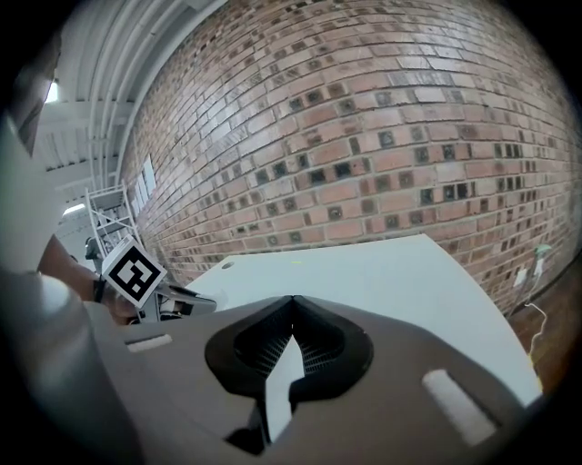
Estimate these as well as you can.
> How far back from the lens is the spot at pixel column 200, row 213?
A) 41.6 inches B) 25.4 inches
B
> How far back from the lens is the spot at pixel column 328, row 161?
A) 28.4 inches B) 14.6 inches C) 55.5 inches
B
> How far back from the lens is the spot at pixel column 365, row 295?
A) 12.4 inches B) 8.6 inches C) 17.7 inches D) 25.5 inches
B
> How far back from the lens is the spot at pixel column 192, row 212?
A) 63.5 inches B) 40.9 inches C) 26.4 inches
C
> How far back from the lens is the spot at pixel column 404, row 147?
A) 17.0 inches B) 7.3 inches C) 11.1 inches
C
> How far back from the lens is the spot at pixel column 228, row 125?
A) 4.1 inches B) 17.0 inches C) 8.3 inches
B
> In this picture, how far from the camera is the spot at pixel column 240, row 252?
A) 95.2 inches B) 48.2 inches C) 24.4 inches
C
